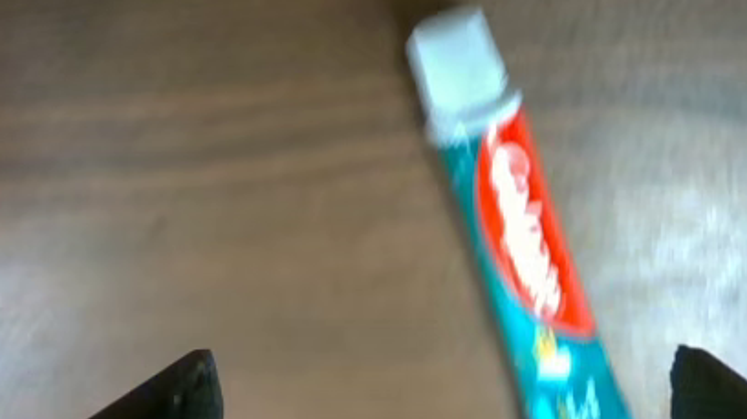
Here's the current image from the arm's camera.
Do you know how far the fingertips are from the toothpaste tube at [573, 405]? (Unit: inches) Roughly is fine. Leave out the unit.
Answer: 4
